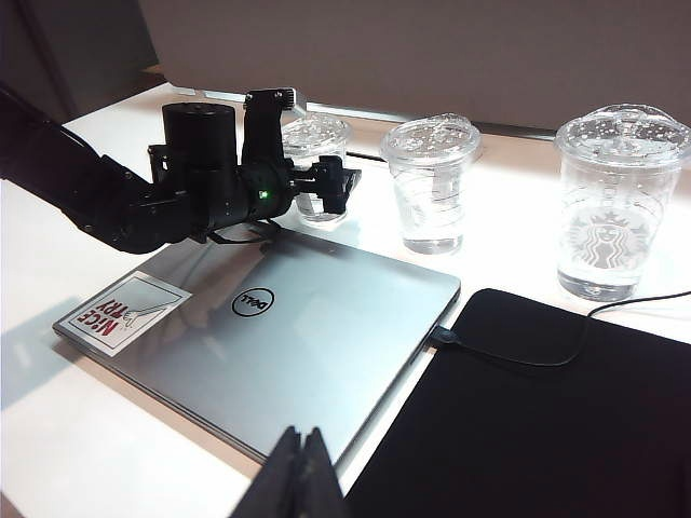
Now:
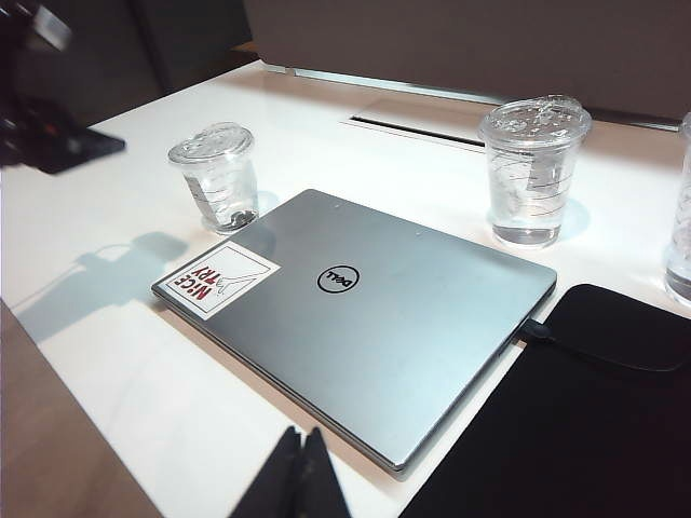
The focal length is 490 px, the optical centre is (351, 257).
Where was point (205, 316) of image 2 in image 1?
[112, 352]
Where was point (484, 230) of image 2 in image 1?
[396, 243]
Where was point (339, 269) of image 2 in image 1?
[254, 291]
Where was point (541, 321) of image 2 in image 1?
[448, 327]
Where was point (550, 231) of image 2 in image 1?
[454, 240]
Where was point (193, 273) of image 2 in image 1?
[98, 308]
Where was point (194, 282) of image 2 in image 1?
[99, 317]
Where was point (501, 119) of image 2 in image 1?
[400, 138]
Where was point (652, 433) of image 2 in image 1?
[551, 423]
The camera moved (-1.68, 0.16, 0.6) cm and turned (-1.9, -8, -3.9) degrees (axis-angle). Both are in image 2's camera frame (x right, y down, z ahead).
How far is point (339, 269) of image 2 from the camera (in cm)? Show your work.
Same point in image 1: (254, 291)
Lens distortion: small
With the camera's turn undone = (254, 291) rotated by (1.9, 8, 3.9) degrees = (322, 270)
Parallax in x = 322 − 339 = -17 px
Pixels from centre = 322 − 351 = -29 px
Depth = (focal length × move right − pixels from centre × move ahead) ÷ parallax = (490 × (-1.68) − (-29) × 0.6) ÷ (-17) = (-823.2 − (-17.4)) ÷ (-17) = -805.8 ÷ (-17) = 47.4 cm
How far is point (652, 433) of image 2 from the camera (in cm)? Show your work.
Same point in image 1: (551, 423)
Lens distortion: small
With the camera's turn undone = (551, 423) rotated by (1.9, 8, 3.9) degrees = (621, 432)
Parallax in x = 621 − 652 = -31 px
Pixels from centre = 621 − 351 = 270 px
Depth = (focal length × move right − pixels from centre × move ahead) ÷ parallax = (490 × (-1.68) − 270 × 0.6) ÷ (-31) = (-823.2 − 162) ÷ (-31) = -985.2 ÷ (-31) = 31.8 cm
